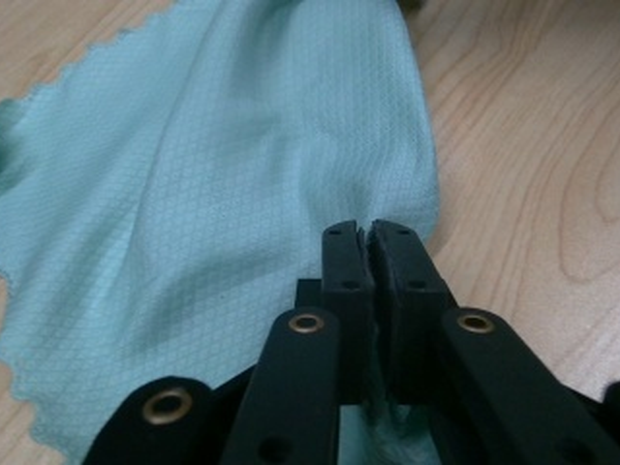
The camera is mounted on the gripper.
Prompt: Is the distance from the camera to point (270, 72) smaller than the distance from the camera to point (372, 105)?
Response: No.

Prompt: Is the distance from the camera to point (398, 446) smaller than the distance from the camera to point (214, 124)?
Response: Yes.

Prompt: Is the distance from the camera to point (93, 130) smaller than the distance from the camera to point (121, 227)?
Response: No.

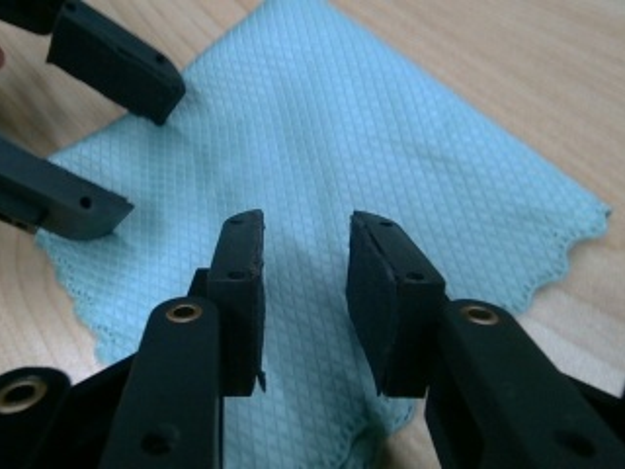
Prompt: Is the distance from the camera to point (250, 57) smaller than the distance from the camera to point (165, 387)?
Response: No.

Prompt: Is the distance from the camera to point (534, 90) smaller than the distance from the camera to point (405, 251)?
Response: No.

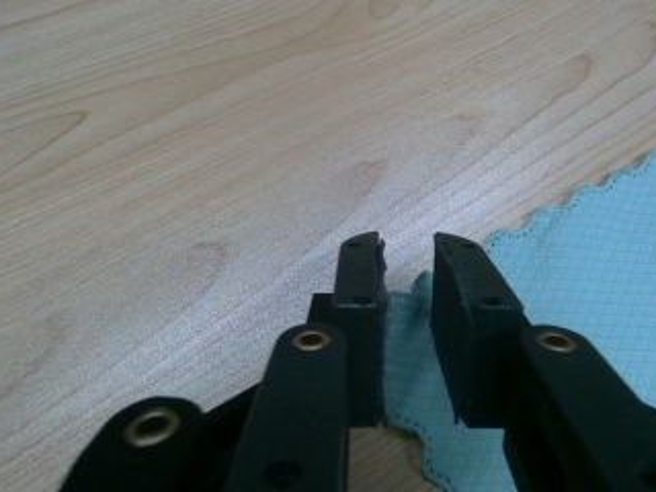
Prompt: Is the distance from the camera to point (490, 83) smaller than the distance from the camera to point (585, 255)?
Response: No.

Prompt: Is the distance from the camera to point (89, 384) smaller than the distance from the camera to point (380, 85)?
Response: Yes.

